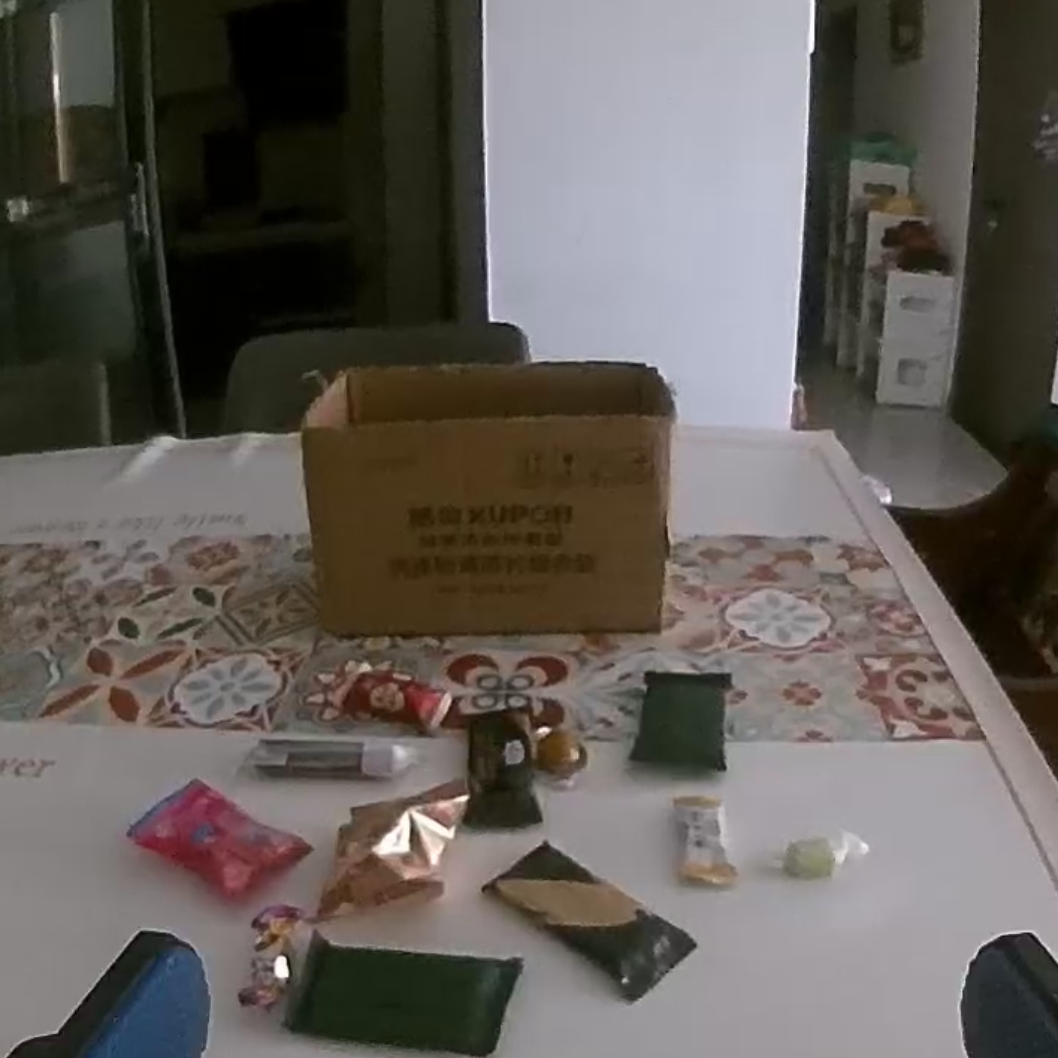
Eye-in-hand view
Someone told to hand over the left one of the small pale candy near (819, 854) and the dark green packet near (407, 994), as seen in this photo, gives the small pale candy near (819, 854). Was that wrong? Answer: yes
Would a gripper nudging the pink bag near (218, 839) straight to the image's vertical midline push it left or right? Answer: right
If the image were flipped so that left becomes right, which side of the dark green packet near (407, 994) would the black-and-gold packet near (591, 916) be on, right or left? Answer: left
